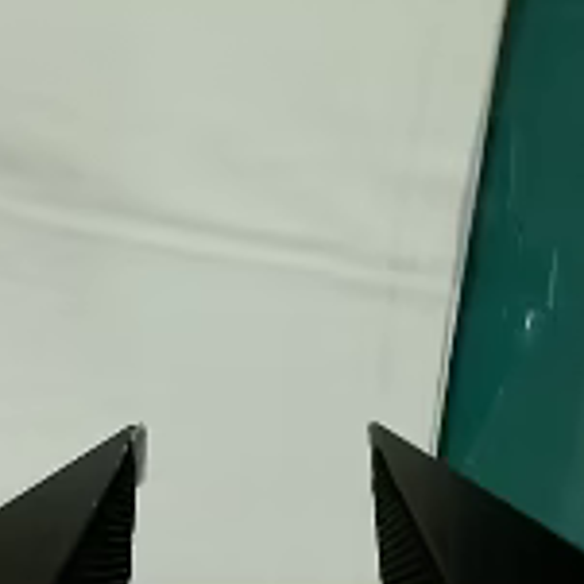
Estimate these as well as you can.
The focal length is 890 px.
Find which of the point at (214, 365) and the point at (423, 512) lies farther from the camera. Farther: the point at (214, 365)
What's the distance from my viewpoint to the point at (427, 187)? 0.344 m from the camera.
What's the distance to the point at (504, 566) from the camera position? 0.115 m or so.
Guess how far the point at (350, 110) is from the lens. 0.342 m or so.
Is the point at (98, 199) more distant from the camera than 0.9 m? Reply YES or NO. NO.
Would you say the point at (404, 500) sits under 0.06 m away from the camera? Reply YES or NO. NO.
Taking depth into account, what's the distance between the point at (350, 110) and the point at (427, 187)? Straight line: 0.042 m.
